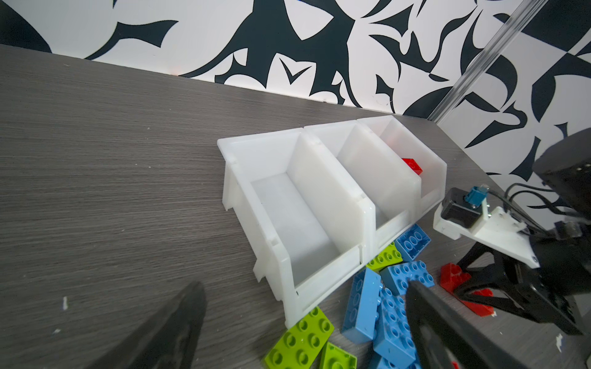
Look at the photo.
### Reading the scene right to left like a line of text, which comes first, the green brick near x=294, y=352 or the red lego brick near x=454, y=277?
the red lego brick

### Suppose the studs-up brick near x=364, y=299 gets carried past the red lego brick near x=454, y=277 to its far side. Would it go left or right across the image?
right

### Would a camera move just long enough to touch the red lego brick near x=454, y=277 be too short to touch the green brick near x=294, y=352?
no

